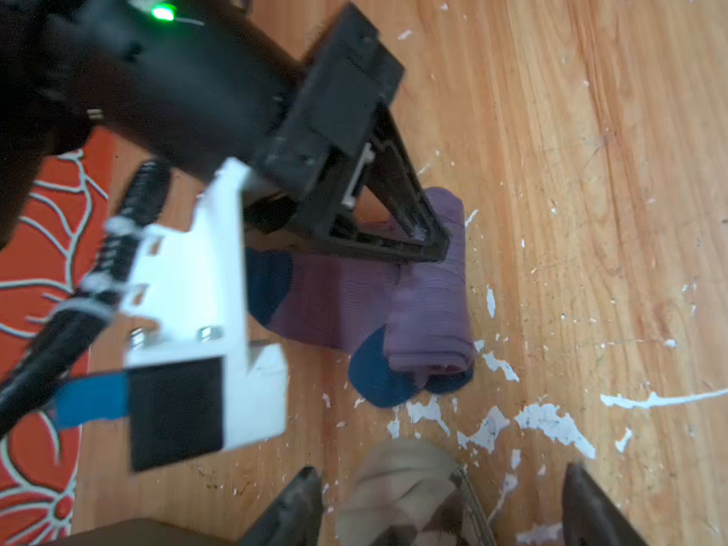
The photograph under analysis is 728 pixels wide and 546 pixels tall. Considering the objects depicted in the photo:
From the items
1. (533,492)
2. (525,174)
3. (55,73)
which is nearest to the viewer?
(55,73)

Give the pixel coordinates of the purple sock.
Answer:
(333, 300)

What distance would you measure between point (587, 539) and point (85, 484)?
60.2 centimetres

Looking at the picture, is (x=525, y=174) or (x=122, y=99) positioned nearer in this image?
(x=122, y=99)

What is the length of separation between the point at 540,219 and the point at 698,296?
0.255 feet

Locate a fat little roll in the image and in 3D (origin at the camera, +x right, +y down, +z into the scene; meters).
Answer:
[430, 290], at (0.036, 0.008, 0.186)

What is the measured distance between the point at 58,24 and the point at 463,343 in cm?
17.2

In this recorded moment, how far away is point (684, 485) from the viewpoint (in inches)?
4.94

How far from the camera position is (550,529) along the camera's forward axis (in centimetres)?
15.7

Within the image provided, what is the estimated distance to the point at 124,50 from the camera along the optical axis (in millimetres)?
119

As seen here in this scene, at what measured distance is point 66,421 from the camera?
12.2 centimetres

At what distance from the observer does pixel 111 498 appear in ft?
1.510

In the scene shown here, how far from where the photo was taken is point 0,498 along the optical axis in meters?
0.512

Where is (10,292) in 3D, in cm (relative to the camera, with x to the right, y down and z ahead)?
(-42.7, 2.4, 55.2)

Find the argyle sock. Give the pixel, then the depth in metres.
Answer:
(413, 527), 0.194 metres

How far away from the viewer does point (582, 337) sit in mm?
159

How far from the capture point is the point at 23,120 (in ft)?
0.466

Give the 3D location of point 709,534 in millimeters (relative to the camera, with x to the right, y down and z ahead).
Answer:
(134, 96, 118)

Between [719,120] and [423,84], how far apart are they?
17.1 centimetres

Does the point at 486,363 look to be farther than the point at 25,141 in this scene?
Yes
